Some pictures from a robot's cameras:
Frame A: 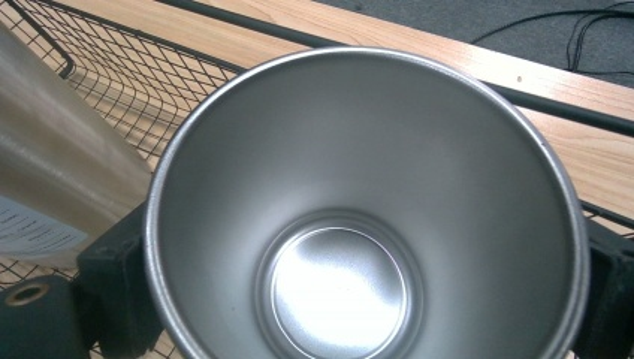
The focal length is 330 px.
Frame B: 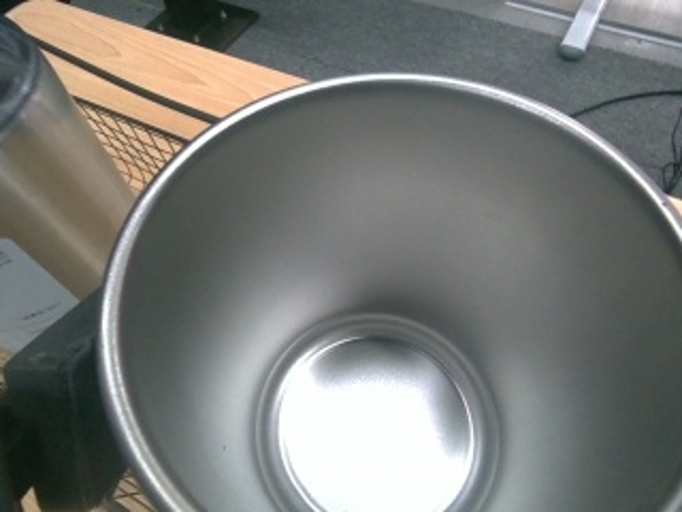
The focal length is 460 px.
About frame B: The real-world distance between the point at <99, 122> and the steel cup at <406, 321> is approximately 34 centimetres.
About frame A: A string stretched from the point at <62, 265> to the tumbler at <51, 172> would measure 8 centimetres.
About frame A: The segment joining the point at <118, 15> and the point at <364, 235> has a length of 31 centimetres.
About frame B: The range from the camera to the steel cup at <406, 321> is 12 centimetres.
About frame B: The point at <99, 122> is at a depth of 36 centimetres.
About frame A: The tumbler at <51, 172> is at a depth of 14 centimetres.
